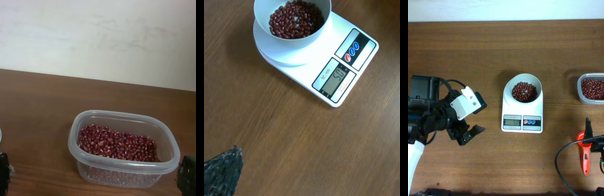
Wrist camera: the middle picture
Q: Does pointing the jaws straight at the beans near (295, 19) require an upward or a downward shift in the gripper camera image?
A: up
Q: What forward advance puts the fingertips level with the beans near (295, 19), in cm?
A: 27.1cm
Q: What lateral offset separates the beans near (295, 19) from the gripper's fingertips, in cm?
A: 5.6cm left
